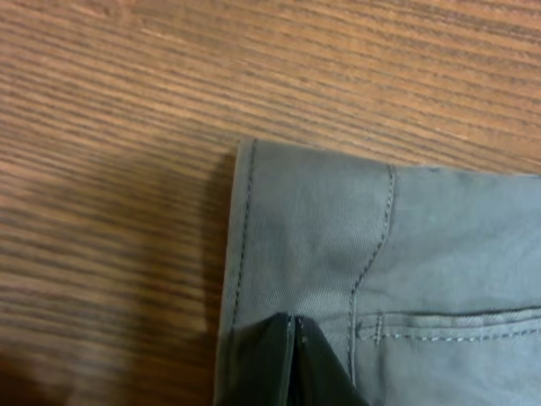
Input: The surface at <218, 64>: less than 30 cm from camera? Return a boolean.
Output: True
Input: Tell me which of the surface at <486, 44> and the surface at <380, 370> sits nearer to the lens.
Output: The surface at <380, 370>.
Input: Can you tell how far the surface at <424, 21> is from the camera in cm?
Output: 14 cm.
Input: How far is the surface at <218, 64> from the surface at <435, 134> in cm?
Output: 8 cm.
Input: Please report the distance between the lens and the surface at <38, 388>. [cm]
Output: 10 cm.
